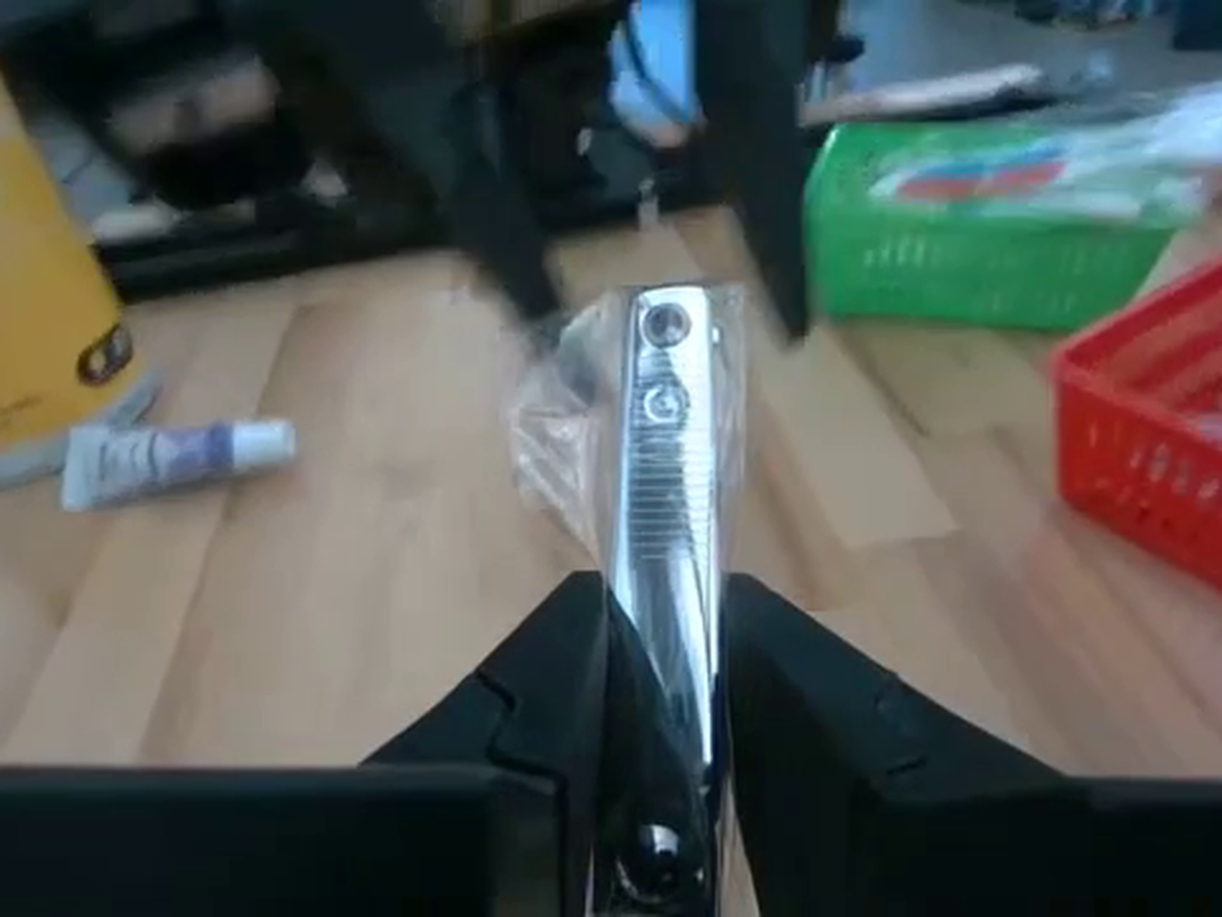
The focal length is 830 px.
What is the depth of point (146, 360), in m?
0.449
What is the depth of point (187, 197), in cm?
17.3
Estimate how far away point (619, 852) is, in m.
0.089
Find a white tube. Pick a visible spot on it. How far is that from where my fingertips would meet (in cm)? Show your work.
Where the fingertips would meet: at (673, 601), depth ≈ 10.9 cm
White tube: at (128, 462), depth ≈ 34.2 cm
Ahead = object depth − fingertip depth = 34.2 − 10.9 = 23.3 cm
Right of the fingertips ≈ -20.4 cm
Down from the fingertips ≈ -1.8 cm
Distance = √(ahead² + right² + down²) = √(23.3² + (-20.4)² + (-1.8)²) = 31.0 cm
